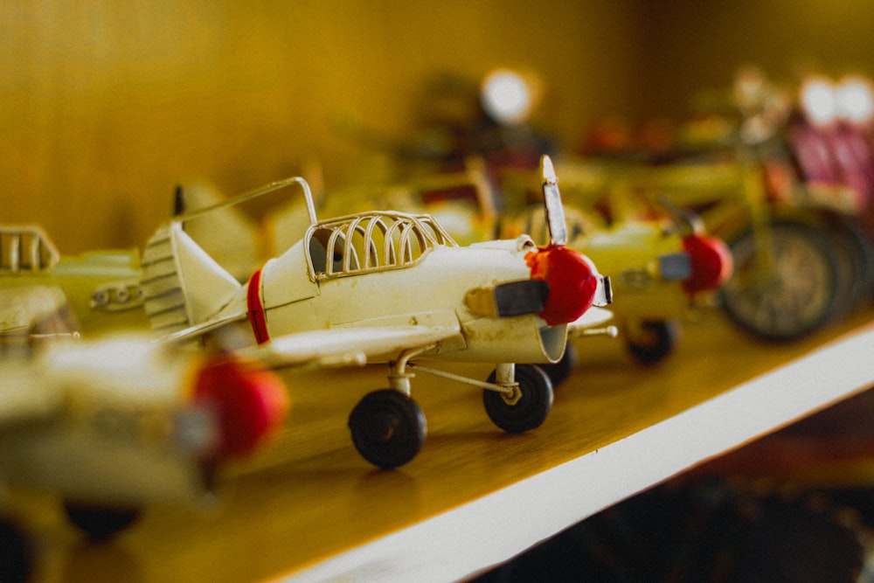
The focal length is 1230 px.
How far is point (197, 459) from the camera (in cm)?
27.4
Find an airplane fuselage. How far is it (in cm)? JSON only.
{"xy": [405, 300], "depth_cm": 36.1}
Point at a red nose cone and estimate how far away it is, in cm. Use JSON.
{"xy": [241, 403], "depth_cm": 27.6}
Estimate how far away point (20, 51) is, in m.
0.478
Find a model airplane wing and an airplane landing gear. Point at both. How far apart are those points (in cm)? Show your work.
Model airplane wing: pixel (346, 344), depth ≈ 33.1 cm
Airplane landing gear: pixel (387, 428), depth ≈ 36.2 cm
Gap in the image plane ≈ 2.8 cm
Depth gap = 36.2 - 33.1 = 3.1 cm
Straight-line distance = sqrt(gap in the image plane^2 + depth gap^2) = sqrt(2.8^2 + 3.1^2) = 4.2 cm
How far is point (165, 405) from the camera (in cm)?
27.1
